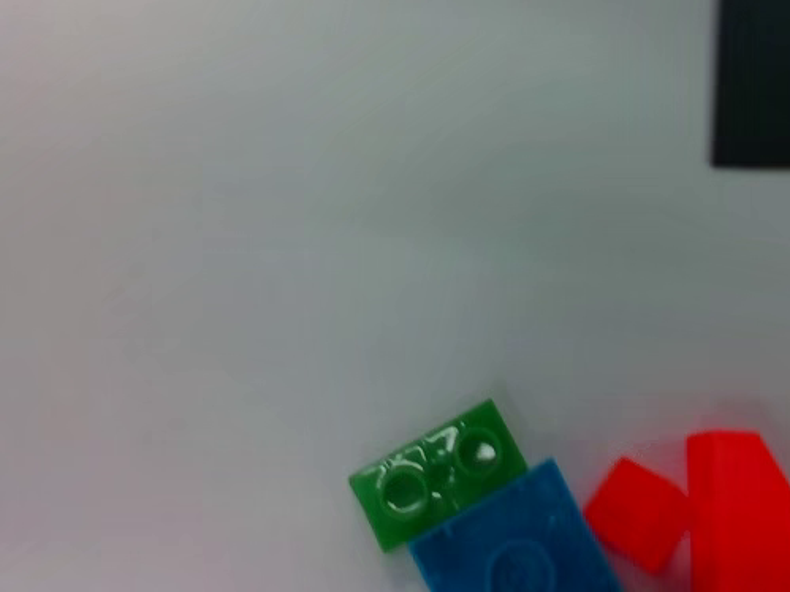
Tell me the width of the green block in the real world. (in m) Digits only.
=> 0.016
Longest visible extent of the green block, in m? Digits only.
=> 0.032
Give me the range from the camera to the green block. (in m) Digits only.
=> 0.187
